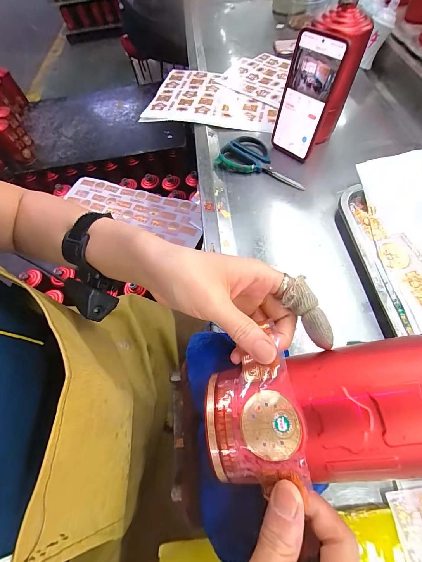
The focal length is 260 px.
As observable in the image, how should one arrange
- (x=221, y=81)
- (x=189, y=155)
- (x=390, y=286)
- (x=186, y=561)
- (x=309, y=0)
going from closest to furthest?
(x=186, y=561), (x=390, y=286), (x=221, y=81), (x=309, y=0), (x=189, y=155)

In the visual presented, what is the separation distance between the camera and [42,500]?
0.449 ft

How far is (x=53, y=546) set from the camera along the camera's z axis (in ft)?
0.473

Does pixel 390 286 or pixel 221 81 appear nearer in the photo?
pixel 390 286

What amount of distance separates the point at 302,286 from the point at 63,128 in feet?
4.934

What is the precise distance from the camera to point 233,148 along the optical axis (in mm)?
466

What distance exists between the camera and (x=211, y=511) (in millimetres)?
212

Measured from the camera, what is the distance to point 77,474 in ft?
0.523

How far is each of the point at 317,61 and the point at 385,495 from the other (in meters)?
0.527

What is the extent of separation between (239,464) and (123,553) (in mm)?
273

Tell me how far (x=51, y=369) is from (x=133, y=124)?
1.314m

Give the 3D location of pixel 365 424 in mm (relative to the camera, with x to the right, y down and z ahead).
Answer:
(92, 85, 157)

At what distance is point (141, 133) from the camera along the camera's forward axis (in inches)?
47.13

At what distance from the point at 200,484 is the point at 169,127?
1222 mm

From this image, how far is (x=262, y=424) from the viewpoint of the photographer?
174 millimetres

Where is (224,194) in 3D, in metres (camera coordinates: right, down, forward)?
(0.024, -0.145, 0.428)

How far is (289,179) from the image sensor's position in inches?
16.91

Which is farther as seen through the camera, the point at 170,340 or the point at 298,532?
the point at 170,340

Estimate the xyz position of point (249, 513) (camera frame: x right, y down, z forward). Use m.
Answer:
(0.030, 0.172, 0.205)

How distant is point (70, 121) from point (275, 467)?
1583 millimetres

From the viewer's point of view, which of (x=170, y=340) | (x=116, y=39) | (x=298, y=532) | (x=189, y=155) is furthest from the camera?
(x=116, y=39)

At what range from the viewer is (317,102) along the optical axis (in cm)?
38.3
